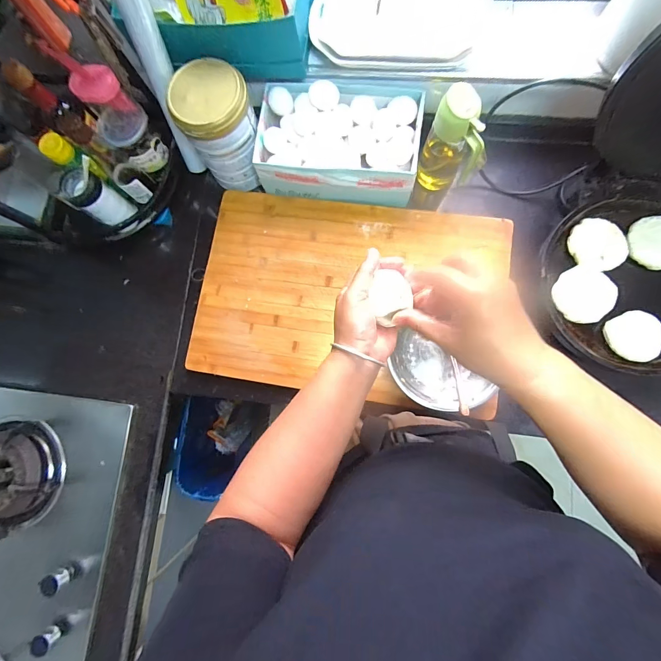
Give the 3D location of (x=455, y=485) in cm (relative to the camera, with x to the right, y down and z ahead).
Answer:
(11.7, 14.6, 31.4)

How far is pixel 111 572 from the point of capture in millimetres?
616

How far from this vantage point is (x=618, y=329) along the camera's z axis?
1.709 feet

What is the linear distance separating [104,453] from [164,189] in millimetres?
519

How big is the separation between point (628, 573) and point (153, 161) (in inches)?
31.62

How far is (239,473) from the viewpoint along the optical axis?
34.4cm

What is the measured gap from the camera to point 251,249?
0.635 meters

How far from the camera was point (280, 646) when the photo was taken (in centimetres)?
18.6

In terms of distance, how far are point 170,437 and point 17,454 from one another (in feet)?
0.840

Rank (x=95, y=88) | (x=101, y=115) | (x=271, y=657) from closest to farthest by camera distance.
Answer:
(x=271, y=657) < (x=95, y=88) < (x=101, y=115)

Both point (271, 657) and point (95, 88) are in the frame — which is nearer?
point (271, 657)

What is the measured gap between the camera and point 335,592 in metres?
0.206

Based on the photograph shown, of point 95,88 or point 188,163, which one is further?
point 188,163

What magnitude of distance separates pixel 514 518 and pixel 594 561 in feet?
0.164

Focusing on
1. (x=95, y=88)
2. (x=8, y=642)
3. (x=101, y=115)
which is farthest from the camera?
(x=8, y=642)

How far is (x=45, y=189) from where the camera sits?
2.068 feet

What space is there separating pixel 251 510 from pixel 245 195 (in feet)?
1.803

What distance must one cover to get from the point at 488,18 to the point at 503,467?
25.71 inches

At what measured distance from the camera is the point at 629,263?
55.2 centimetres

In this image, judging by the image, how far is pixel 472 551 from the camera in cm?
21.7

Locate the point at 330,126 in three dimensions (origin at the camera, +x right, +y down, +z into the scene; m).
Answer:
(-0.001, -0.353, 0.575)

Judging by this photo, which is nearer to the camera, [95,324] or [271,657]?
[271,657]

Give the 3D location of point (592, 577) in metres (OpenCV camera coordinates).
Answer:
(0.157, 0.149, 0.201)
